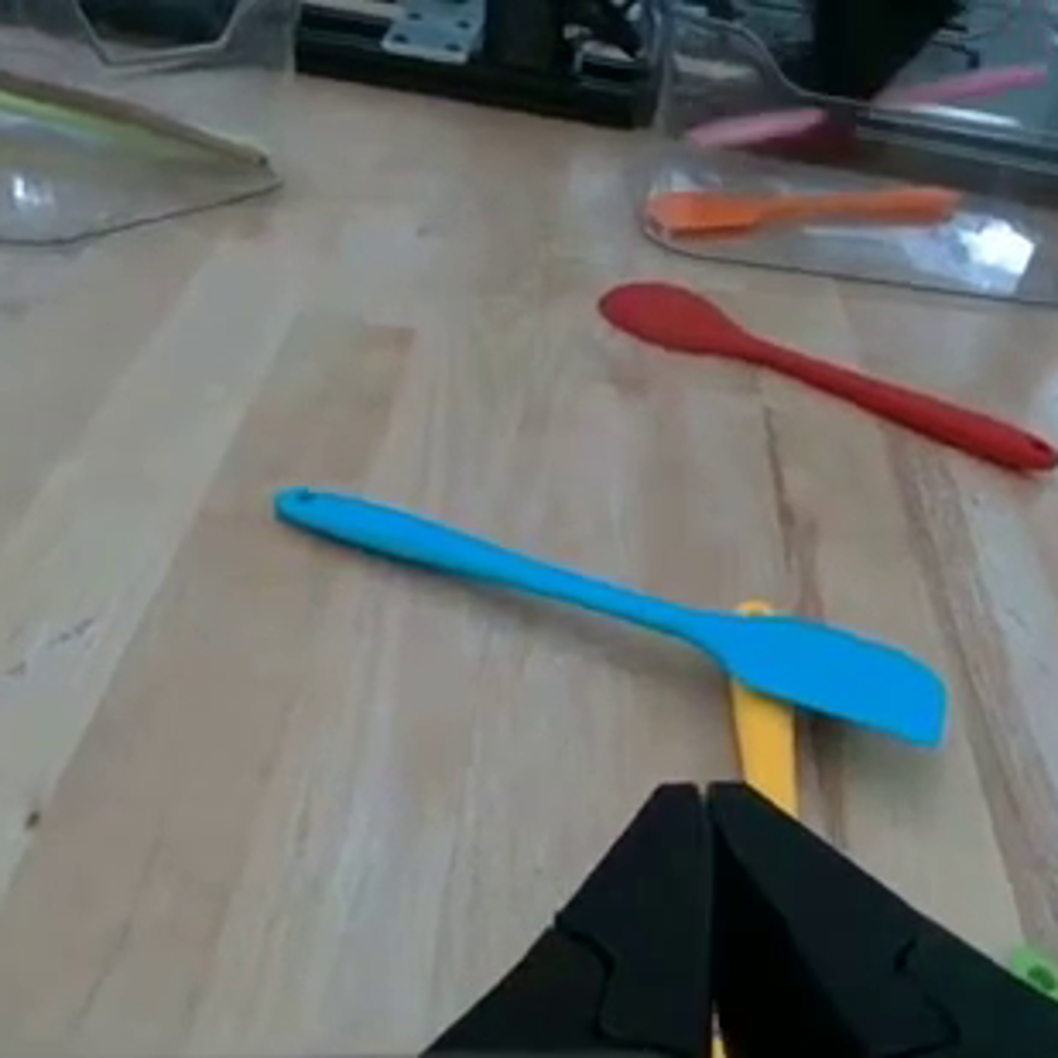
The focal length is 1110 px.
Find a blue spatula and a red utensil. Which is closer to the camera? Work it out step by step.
Blue spatula: pixel (799, 662), depth ≈ 30.0 cm
Red utensil: pixel (655, 309), depth ≈ 47.9 cm
Depths: 30.0 < 47.9
Answer: blue spatula
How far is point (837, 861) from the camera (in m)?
0.086
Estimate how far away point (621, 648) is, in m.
0.319
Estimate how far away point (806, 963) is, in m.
0.070
